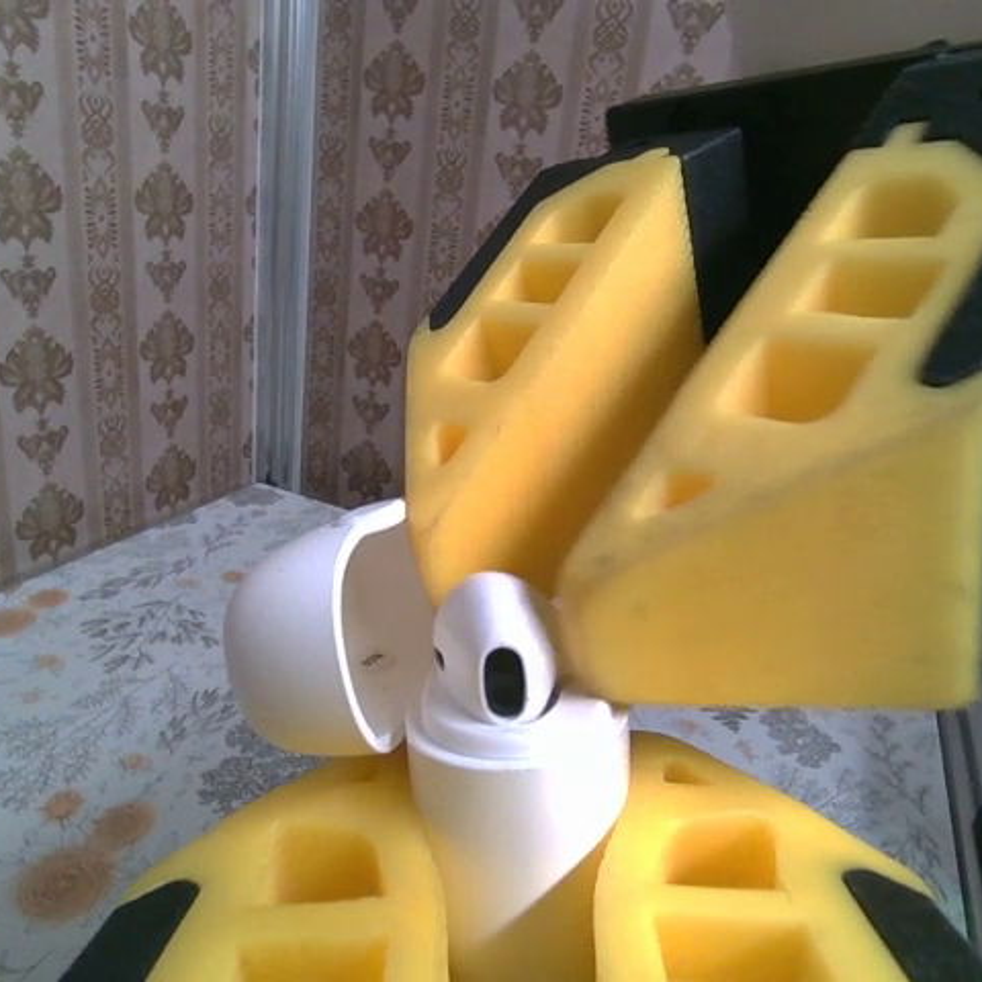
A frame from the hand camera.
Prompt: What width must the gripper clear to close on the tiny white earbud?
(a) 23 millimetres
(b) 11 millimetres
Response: b

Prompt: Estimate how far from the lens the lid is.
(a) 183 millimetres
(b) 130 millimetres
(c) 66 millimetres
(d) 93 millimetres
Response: c

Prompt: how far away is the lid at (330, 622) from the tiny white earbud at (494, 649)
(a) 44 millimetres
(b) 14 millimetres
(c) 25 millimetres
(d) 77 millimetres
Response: b

